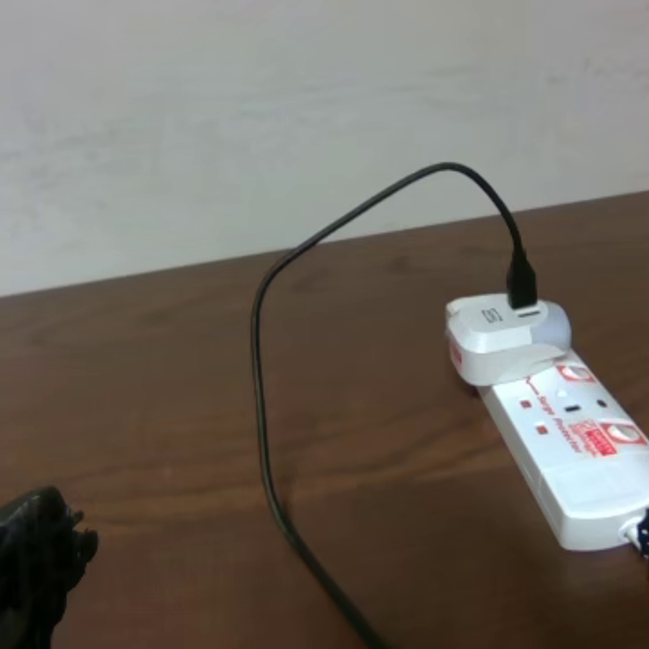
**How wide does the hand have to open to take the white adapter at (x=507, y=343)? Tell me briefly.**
Around 0.073 m across.

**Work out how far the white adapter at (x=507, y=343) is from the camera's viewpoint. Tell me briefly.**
Roughly 0.340 m from the viewpoint.

